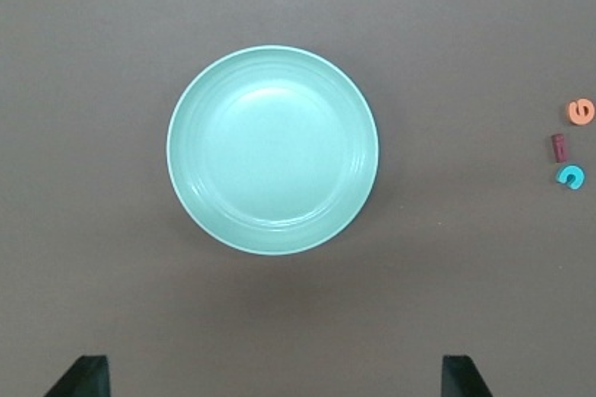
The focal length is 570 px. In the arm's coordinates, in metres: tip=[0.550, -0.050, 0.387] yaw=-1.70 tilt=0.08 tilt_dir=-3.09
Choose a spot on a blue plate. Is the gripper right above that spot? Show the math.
Blue plate: pixel (271, 141)
Going straight down, the gripper lands at: (296, 153)
Gap right in the picture ≈ -0.025 m
Gap up in the picture ≈ 0.012 m
Picture right, in the arm's axes = (cos(yaw), sin(yaw)) = (cos(-1.70), sin(-1.70)) = (-0.129, -0.992)
Picture up, in the arm's axes = (-sin(yaw), cos(yaw)) = (0.992, -0.129)
Move = gap right · picture right + gap up · picture up = -0.025 · (-0.129, -0.992) + 0.012 · (0.992, -0.129) = (0.015, 0.023) m
Goal = tip + move = (0.550, -0.050) + (0.015, 0.023) = (0.565, -0.027) m
Distance to move = √(0.015² + 0.023²) = 0.027 m
Lined up (within 0.02 m)? 0.027 ≥ 0.02, so no
